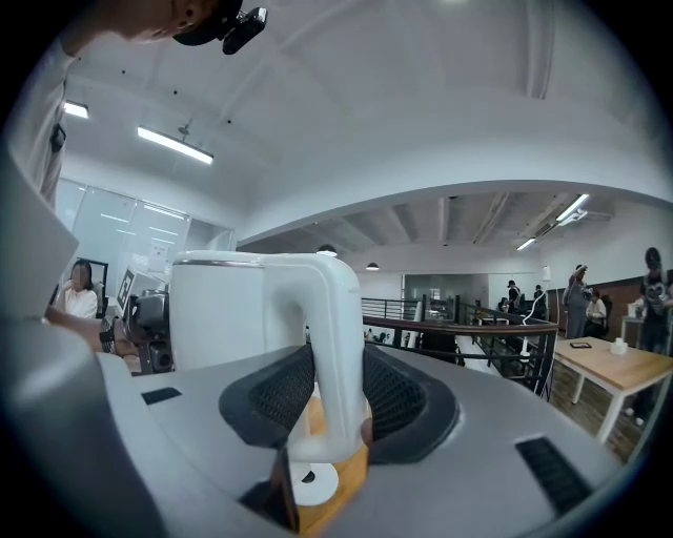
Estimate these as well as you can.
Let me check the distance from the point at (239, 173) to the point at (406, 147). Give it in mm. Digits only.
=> 3584
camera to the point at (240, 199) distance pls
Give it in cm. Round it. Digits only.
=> 323
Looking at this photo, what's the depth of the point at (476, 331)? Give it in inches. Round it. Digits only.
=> 36
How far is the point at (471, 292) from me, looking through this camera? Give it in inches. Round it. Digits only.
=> 201
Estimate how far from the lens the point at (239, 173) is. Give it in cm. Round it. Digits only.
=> 306
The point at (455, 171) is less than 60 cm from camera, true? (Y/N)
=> N
